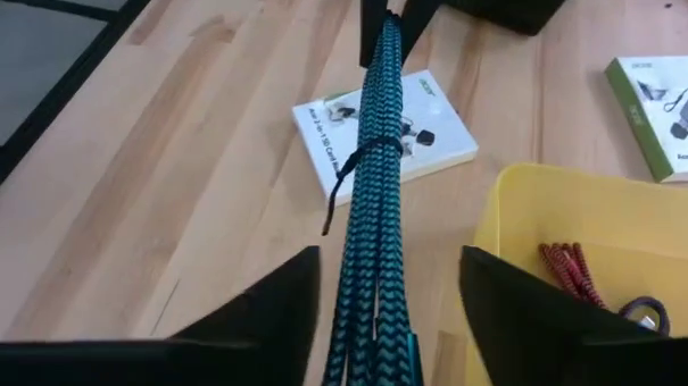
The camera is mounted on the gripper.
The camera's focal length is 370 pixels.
How far should I advance the hand so its fingertips are level with the translucent yellow bin at (648,227) in inches?
4.6
The translucent yellow bin at (648,227) left of the gripper? (Y/N)
N.
